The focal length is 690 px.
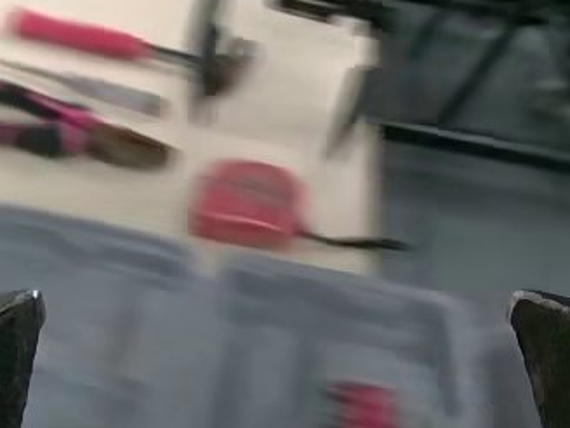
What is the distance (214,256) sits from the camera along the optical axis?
13.68 inches

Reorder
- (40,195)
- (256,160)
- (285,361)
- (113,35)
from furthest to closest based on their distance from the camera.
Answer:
(113,35) > (256,160) > (40,195) > (285,361)

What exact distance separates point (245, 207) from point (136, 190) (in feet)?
0.22

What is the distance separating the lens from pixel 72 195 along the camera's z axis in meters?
0.37

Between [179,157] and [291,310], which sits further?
[179,157]

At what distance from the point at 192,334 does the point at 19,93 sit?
0.720ft

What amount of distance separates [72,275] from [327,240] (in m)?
0.14

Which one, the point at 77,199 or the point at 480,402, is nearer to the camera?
the point at 480,402

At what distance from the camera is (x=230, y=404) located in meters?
0.27

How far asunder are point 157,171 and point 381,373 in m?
0.18

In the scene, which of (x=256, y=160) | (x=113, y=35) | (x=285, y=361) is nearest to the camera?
(x=285, y=361)

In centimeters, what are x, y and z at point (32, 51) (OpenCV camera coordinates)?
(-18.3, -11.7, 48.0)

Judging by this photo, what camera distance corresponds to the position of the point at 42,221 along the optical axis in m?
0.32

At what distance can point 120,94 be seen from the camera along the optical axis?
44.0cm

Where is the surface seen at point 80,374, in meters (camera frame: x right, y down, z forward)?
(-0.084, 0.066, 0.268)

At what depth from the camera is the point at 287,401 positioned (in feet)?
0.90

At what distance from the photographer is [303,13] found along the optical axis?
0.37 metres

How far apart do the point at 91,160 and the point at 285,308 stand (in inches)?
6.19

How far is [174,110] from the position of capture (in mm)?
454

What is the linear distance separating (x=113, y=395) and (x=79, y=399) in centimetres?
1.4

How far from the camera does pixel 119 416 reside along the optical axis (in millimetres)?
255

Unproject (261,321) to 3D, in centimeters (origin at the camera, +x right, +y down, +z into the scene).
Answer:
(-1.1, 4.8, 30.6)
